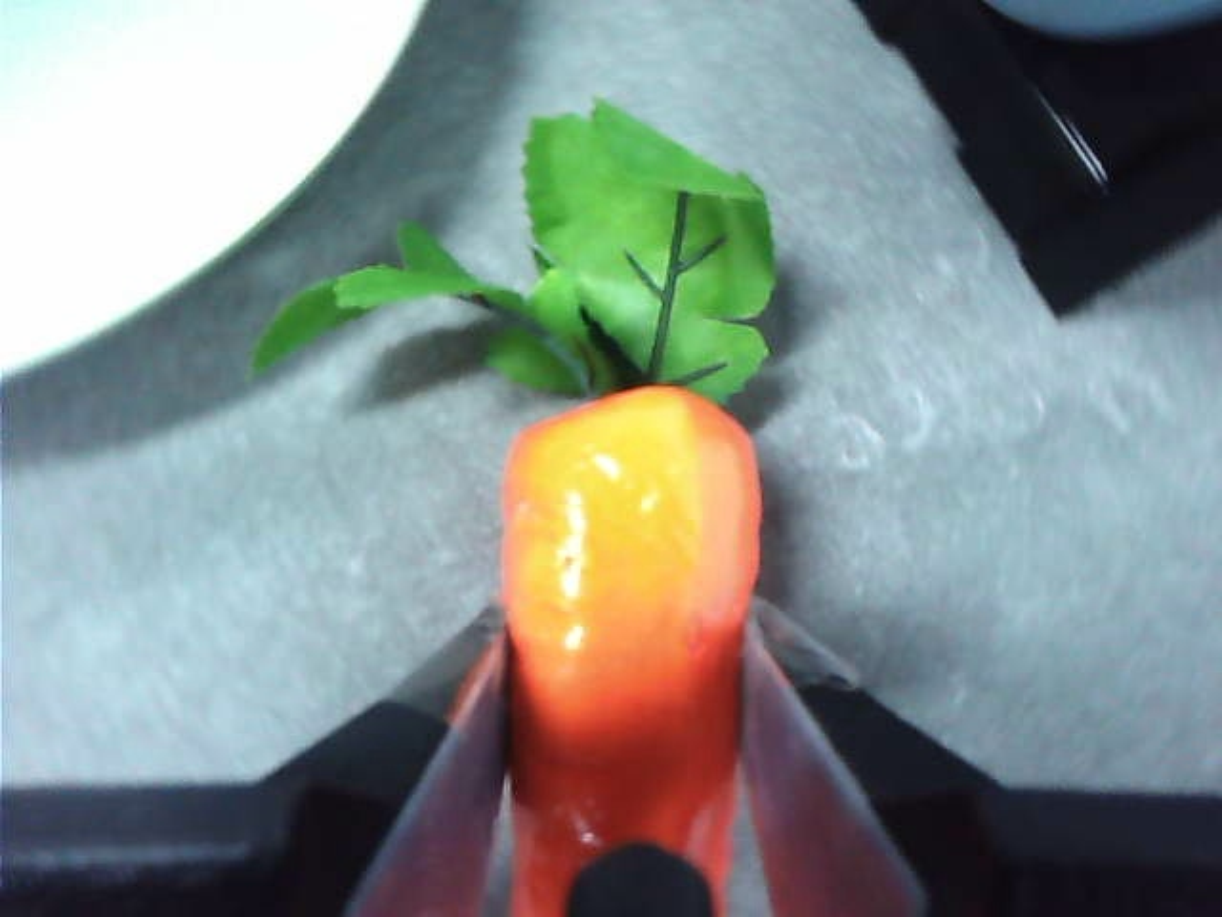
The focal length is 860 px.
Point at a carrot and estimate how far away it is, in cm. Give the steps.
Position in the image: (631, 558)
Opposite edges: (514, 651), (739, 651)
Size in pixels = 739 − 514 = 225 px
True size ≈ 3.0 cm
Distance from the camera = focal length × true size / size in pixels = 860 × 3.0 / 225 = 11.5 cm
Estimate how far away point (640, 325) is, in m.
0.144
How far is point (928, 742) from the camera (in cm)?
9.1
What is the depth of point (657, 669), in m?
0.109
